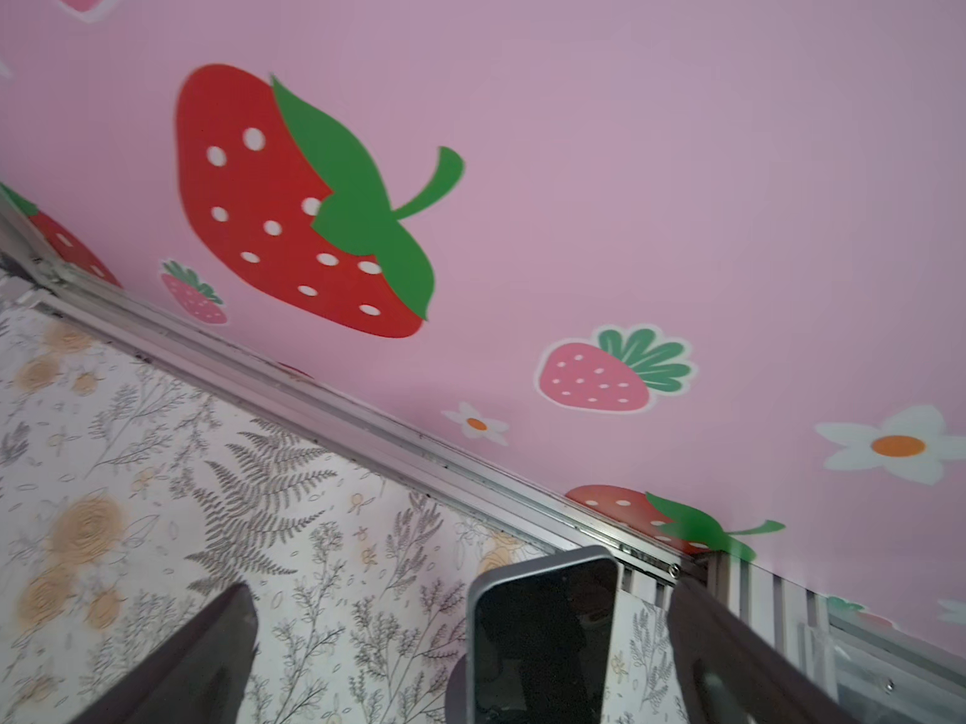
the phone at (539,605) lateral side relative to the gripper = right
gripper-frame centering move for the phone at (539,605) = right 3cm; down 8cm
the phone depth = 18cm
